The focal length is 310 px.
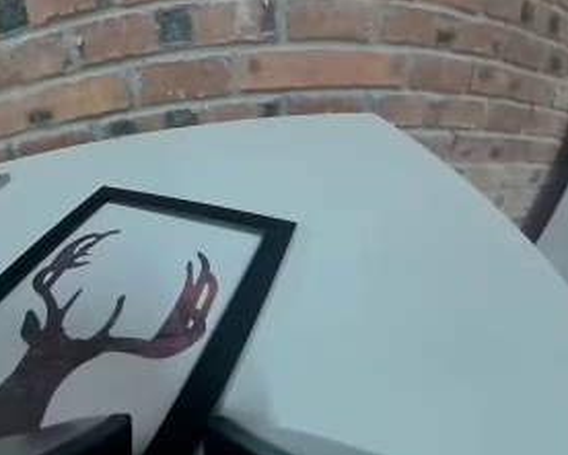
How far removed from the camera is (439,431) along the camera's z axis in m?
0.125

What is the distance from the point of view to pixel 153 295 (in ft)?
0.523

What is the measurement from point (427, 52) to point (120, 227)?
460mm

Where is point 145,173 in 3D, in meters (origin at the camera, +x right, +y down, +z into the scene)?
(-0.124, -0.053, 0.264)

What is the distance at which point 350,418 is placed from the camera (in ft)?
0.409

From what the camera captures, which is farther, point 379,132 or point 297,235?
point 379,132

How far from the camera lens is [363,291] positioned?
0.602ft

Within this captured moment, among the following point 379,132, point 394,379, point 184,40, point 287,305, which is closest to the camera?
point 394,379

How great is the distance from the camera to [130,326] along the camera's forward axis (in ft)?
0.462

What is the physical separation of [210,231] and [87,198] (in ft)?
0.400

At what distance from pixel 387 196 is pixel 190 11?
276mm

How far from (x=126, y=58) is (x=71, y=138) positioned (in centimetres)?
12.5

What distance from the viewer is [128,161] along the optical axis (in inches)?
11.09

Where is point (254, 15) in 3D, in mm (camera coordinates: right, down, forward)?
(-19, -240, 327)

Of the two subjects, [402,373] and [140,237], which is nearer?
[402,373]

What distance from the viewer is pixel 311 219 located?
0.757ft

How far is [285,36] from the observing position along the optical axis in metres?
0.353

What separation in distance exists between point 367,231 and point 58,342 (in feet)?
0.685

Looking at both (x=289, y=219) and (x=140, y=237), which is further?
(x=289, y=219)

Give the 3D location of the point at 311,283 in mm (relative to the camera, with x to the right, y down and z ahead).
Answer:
(17, 32, 183)

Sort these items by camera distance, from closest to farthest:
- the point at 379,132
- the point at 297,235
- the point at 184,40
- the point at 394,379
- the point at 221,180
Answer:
the point at 394,379, the point at 297,235, the point at 221,180, the point at 184,40, the point at 379,132

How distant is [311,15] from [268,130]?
0.496ft

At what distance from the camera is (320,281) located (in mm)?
185
